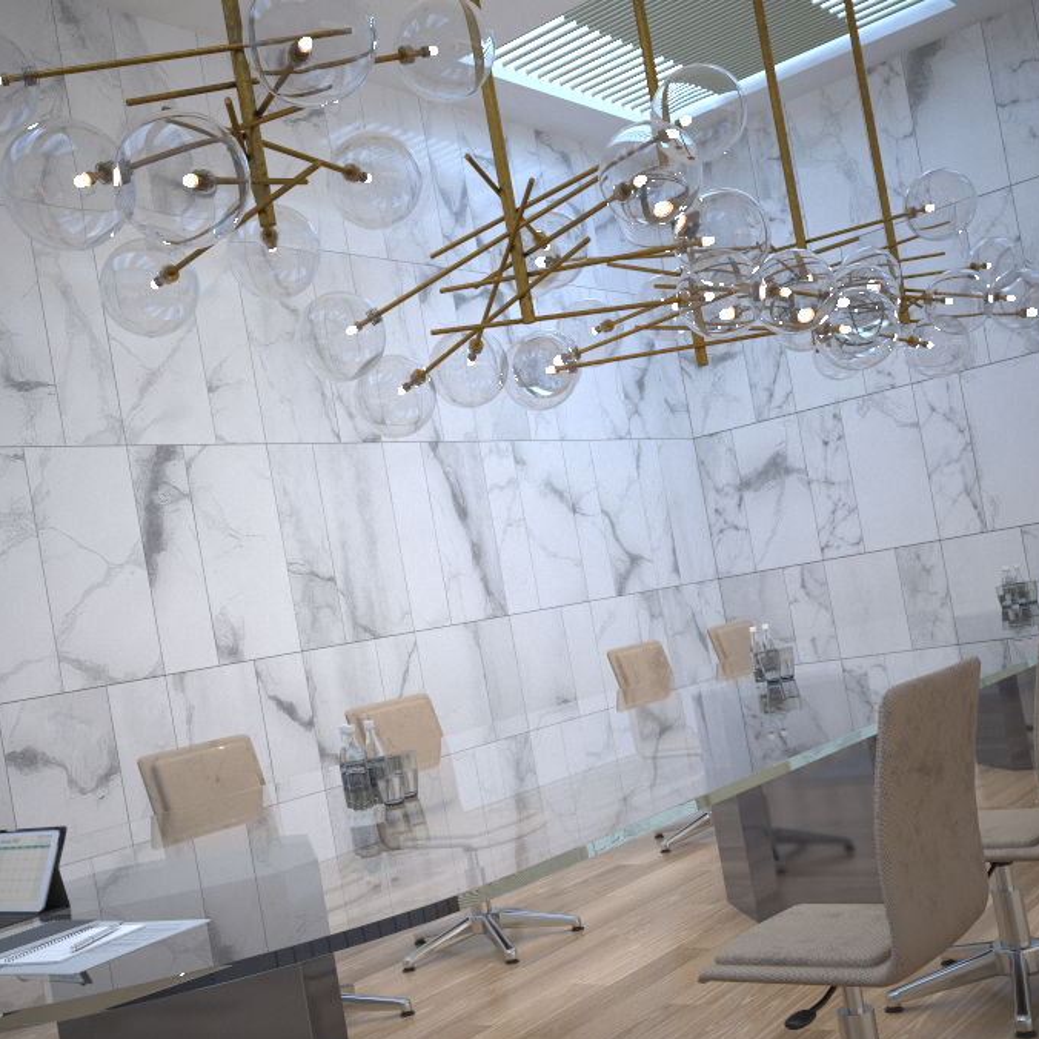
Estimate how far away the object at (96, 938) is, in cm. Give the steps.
Endpoints: (72, 951), (120, 926)
Physical size: about 8.9 cm
Apparent size = sqrt((120 - 72)^2 + (951 - 926)^2) = 54 px
Focal length: about 1360 px
Depth = focal length * physical size / apparent size = 1360 * 8.9 / 54 = 224.1 cm
